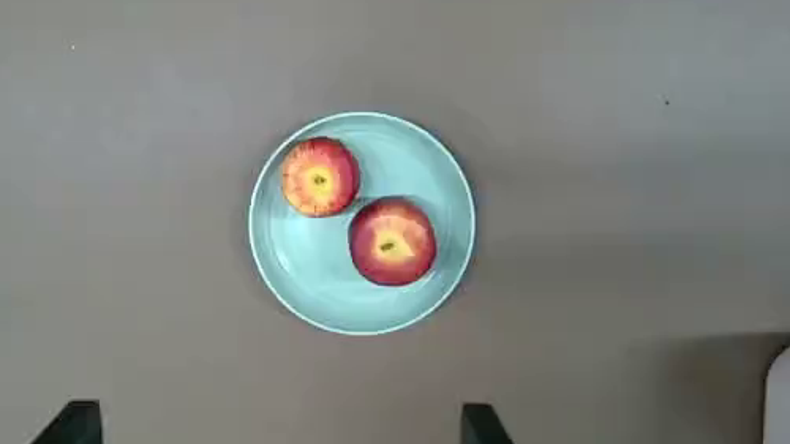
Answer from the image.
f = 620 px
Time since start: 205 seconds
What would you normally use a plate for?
Serving or holding food
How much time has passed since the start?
205 seconds have passed since the start.
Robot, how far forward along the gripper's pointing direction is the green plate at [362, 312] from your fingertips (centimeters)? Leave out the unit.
39.7
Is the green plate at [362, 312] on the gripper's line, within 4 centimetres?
no
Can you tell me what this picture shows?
Two red and yellow apples sit on a light blue-green plate on a plain grey-brown surface, seen from above, with dark gripper tips at the bottom edge.
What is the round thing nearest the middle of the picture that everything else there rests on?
A light blue-green plate
